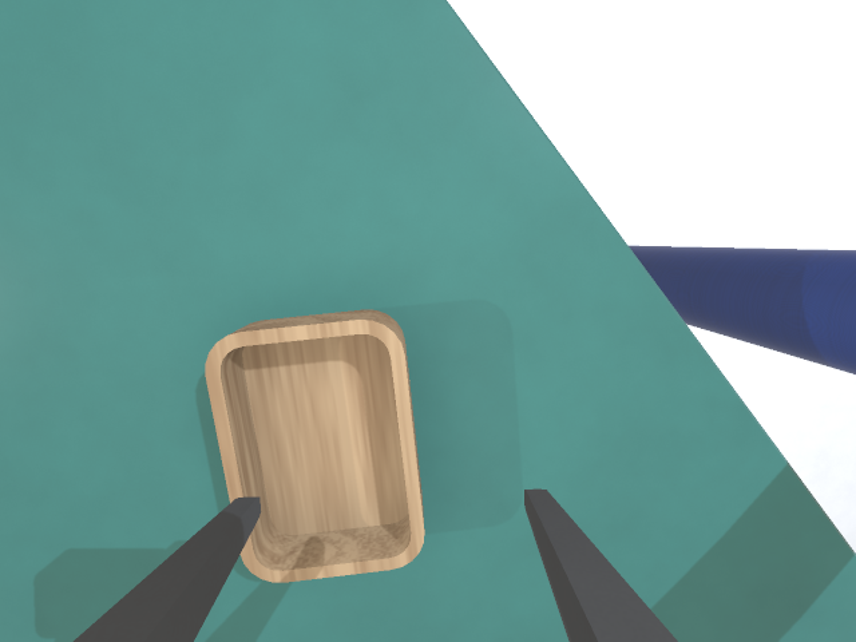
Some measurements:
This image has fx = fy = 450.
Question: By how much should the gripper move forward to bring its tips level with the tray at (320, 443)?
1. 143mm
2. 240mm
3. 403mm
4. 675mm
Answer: 1

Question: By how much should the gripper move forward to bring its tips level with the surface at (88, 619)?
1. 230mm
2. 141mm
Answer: 2

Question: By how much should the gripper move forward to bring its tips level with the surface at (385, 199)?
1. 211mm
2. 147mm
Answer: 2

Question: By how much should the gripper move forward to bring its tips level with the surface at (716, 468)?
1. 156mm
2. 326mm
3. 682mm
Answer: 1

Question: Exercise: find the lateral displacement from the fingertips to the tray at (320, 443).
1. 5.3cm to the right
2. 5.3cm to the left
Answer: 2

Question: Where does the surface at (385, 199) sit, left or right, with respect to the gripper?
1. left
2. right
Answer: 1

